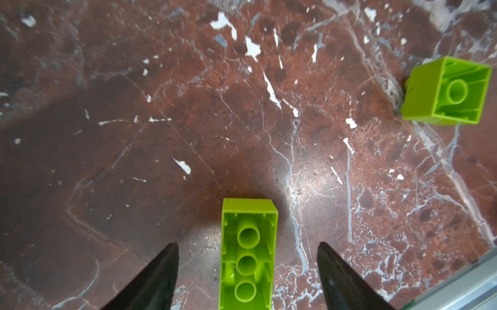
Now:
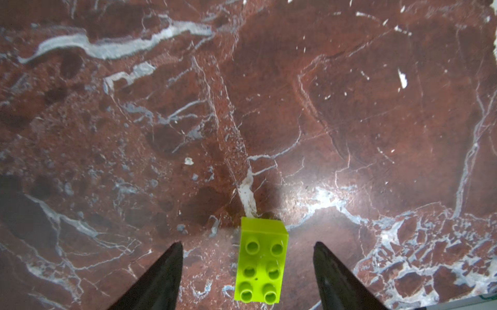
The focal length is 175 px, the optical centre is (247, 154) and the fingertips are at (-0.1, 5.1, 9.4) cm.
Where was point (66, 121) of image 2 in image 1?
out of view
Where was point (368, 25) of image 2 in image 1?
[118, 130]
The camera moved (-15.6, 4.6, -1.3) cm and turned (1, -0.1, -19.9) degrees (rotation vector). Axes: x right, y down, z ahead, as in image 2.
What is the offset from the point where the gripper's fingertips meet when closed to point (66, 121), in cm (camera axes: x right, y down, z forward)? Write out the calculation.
In image 1: out of view, so can't triangulate
Depth by eye ≈ 12.0 cm
Right of the camera ≈ -12.5 cm
Down from the camera ≈ -2.1 cm
From the fingertips = (right, down, depth) - fingertips = (-12.5, -2.1, 12.0) - (-0.1, 5.1, 9.4) = (-12.4, -7.2, 2.6) cm
Between the fingers? no
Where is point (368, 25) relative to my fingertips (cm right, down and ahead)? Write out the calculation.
In image 1: (118, 130)
Lens distortion: small
Without the rotation = (118, 130) rotated by (-1, 0.1, 19.9) degrees = (134, 91)
Shift in x = 134 - 368 = -234 px
Pixels from centre = 134 - 247 = -113 px
Depth = (focal length × move right - pixels from centre × move ahead) / shift = (175 × (-15.6) - (-113) × (-1.3)) / (-234) = (-2730 - 146.9) / (-234) = -2876.9 / (-234) = 12.3 cm
Right of the camera ≈ 8.5 cm
Down from the camera ≈ -8.5 cm
From the fingertips = (right, down, depth) - fingertips = (8.5, -8.5, 12.3) - (-0.1, 5.1, 9.4) = (8.6, -13.6, 2.9) cm
Between the fingers? no
